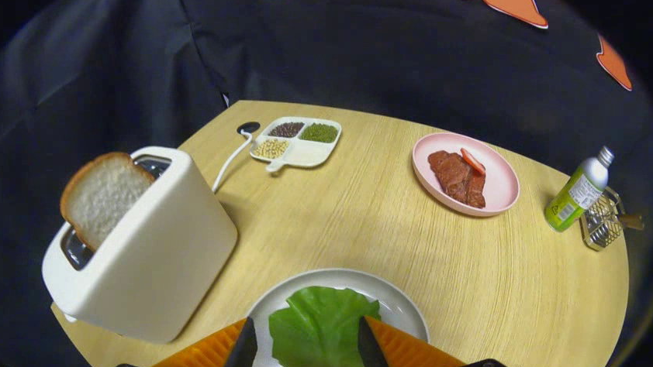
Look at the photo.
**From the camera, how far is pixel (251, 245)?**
Approx. 0.330 m.

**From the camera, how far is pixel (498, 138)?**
Approx. 0.527 m.

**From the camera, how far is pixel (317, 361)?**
Approx. 0.185 m.

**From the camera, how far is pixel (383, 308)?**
Approx. 0.244 m.

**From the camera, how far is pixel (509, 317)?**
Approx. 0.217 m.

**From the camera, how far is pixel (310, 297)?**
Approx. 0.243 m.

